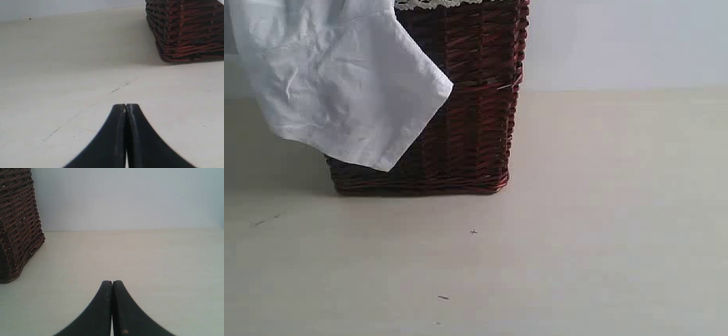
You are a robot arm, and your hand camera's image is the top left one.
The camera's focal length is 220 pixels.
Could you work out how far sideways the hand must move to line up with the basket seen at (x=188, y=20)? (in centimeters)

10.6 cm to the right

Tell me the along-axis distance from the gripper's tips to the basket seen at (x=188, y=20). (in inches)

10.9 in

